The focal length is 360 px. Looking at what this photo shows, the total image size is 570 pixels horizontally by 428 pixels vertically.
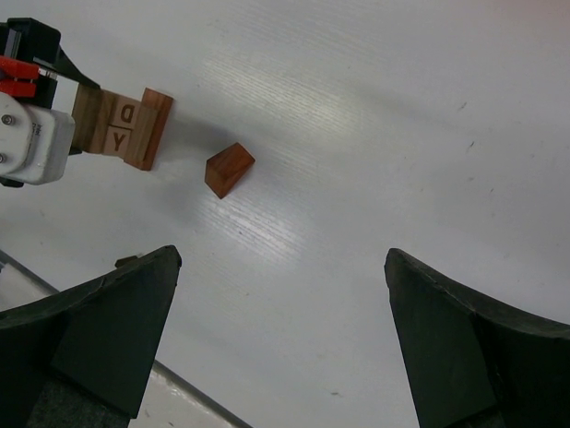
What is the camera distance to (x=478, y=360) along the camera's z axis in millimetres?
73

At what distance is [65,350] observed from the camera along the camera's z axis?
79mm

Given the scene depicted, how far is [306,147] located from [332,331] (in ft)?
0.624

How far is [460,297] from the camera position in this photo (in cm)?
9.1

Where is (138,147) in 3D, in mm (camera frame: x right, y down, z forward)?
(-159, -73, 396)

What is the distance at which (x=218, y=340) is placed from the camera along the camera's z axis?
16.37 inches

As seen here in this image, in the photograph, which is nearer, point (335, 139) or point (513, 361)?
point (513, 361)

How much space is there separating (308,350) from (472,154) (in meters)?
0.251

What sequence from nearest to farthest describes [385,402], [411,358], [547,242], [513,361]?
[513,361] → [411,358] → [547,242] → [385,402]

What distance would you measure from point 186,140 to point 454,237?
0.975 feet

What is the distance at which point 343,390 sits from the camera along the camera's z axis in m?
0.372

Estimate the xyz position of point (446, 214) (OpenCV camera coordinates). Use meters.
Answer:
(0.149, 0.000, 0.328)

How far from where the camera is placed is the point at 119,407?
10.3cm

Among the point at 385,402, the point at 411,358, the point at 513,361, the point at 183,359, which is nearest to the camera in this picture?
the point at 513,361

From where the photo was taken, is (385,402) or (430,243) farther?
(385,402)

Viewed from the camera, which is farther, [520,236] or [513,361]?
[520,236]

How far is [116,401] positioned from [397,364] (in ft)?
1.022

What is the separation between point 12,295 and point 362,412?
490 millimetres

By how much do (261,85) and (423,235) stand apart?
0.222 m

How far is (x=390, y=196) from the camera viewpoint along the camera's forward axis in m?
0.343

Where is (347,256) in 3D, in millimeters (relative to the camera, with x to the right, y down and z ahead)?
(62, 43, 361)

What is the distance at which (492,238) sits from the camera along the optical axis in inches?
12.51

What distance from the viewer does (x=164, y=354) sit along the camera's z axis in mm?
441
